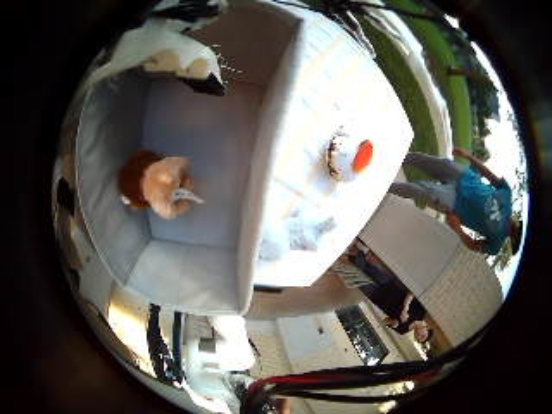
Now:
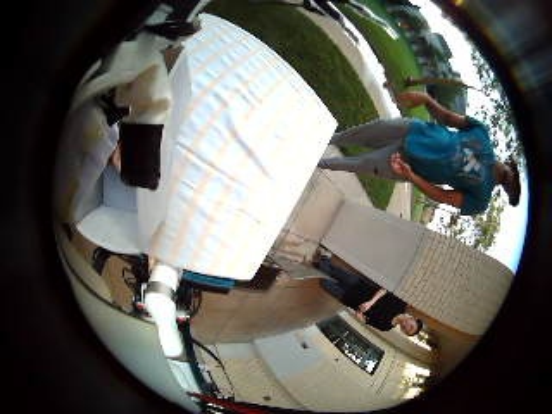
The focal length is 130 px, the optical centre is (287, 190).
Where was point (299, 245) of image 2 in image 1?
hidden
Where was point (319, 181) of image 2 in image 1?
hidden
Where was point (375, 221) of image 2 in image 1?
[417, 223]
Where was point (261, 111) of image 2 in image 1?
[353, 124]
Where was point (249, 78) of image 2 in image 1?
[339, 78]
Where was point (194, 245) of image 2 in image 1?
[267, 266]
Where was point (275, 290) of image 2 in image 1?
hidden
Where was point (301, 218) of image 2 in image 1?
hidden
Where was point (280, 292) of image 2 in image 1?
hidden
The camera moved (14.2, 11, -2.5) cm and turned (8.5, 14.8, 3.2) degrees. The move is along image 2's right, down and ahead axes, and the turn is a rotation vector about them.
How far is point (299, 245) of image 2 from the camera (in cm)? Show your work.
Same point in image 1: hidden, so can't triangulate
Estimated depth ≈ 158.0 cm
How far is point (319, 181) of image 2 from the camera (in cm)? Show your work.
Same point in image 1: hidden, so can't triangulate
Estimated depth ≈ 152.0 cm
